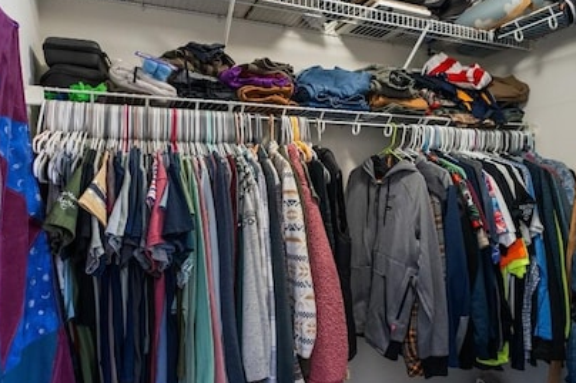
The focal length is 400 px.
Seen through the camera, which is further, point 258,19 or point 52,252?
point 258,19

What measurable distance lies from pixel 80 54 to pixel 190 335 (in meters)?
0.94

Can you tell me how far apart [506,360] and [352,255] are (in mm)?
717

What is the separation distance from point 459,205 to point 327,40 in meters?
1.01

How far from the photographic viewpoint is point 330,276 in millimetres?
1289

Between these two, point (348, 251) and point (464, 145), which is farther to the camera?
point (464, 145)

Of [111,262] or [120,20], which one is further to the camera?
[120,20]

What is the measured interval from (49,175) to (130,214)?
0.24m

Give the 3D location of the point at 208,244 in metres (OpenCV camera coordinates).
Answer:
(-0.23, 0.16, 1.18)

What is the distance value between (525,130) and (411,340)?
124 cm

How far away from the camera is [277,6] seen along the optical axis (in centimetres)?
156

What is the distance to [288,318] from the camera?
1233mm

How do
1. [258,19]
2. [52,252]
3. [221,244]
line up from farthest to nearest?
[258,19] > [221,244] > [52,252]

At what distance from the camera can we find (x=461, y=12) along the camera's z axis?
193cm

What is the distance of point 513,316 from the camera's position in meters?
1.53

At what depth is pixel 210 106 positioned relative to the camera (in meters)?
1.49

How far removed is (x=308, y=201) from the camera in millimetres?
1334

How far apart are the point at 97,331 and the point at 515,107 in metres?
2.06

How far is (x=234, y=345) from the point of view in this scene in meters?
1.17

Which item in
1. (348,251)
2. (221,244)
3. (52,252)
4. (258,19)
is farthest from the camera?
(258,19)

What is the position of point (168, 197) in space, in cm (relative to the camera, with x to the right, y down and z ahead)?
(-33, 2, 113)

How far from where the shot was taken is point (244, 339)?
119 centimetres

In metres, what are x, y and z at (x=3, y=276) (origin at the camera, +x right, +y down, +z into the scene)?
(-0.49, 0.15, 0.71)
